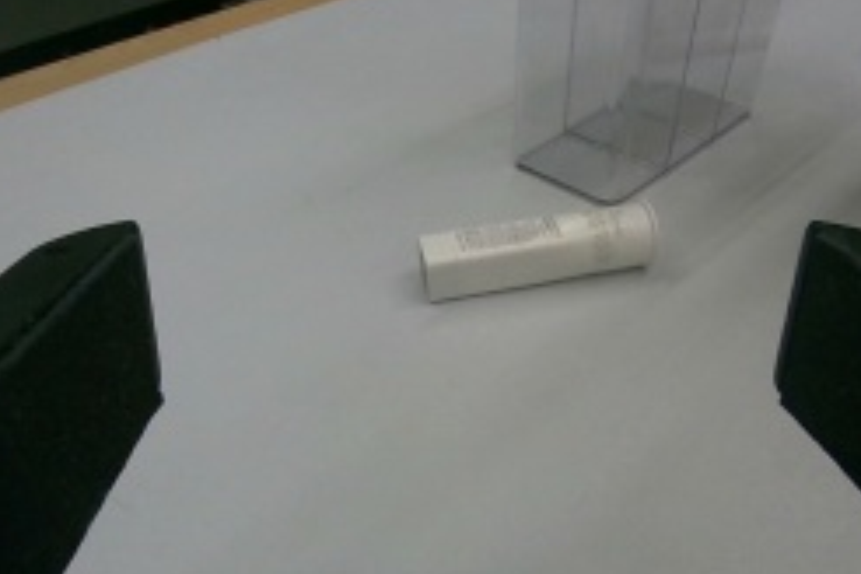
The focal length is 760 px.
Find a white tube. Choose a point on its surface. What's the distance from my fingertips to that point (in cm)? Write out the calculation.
Where the fingertips would meet: pixel (450, 261), depth ~ 10.8 cm
White tube: pixel (547, 250), depth ~ 28.2 cm
Ahead = object depth - fingertip depth = 28.2 - 10.8 = 17.4 cm
Right of the fingertips ~ 4.4 cm
Down from the fingertips ~ -1.2 cm
Distance = sqrt(ahead**2 + right**2 + down**2) = sqrt(17.4**2 + 4.4**2 + (-1.2)**2) = 18.0 cm
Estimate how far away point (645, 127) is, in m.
0.319
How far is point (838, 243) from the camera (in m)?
0.089
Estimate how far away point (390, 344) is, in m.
0.275
